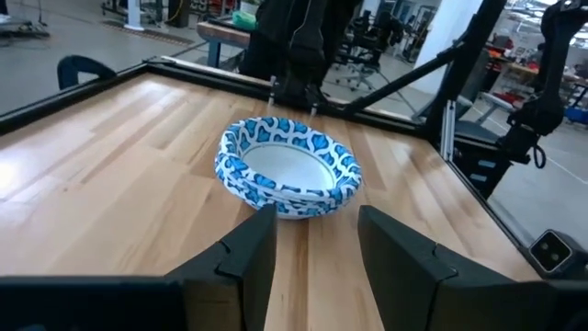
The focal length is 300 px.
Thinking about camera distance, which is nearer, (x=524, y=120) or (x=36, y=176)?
(x=36, y=176)

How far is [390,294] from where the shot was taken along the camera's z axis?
0.259 ft

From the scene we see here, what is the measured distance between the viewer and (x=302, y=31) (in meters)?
0.682

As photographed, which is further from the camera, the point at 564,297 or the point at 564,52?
the point at 564,52

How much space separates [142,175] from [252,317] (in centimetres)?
36.0

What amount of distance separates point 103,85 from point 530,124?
100.2 cm

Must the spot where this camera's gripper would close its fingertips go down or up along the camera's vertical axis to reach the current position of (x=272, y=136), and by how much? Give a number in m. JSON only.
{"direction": "up", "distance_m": 0.067}

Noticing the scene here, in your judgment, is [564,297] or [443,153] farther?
[443,153]

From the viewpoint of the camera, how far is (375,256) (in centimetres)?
8.8

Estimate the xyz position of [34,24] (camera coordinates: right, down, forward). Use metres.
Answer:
(-3.133, -1.723, 3.535)

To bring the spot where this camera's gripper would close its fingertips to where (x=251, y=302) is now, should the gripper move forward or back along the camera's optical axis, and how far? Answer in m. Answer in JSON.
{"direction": "back", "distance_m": 0.040}

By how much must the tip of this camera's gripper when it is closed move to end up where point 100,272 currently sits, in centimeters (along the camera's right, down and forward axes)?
(-17.9, 7.1, 14.5)

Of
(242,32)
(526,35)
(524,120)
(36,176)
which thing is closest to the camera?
(36,176)

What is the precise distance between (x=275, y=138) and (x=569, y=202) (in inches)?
142.35

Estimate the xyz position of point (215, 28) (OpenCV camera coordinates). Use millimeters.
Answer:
(-454, -789, 1668)

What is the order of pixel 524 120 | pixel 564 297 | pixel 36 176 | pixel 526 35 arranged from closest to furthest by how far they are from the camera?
pixel 564 297 < pixel 36 176 < pixel 524 120 < pixel 526 35

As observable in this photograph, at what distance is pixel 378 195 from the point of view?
48.0cm

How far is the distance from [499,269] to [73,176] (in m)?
0.546

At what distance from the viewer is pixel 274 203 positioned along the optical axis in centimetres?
32.7

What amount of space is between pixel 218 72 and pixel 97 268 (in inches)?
25.96

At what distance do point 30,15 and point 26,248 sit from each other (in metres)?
5.136

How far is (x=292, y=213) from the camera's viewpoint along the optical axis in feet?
1.103

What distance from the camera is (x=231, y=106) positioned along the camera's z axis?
0.663m

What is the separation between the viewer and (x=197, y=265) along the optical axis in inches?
2.49

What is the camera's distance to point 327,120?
72.8 centimetres

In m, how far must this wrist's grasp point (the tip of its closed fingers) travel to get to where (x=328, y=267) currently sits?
0.233

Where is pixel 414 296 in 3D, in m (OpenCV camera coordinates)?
(0.027, 0.029, 0.066)
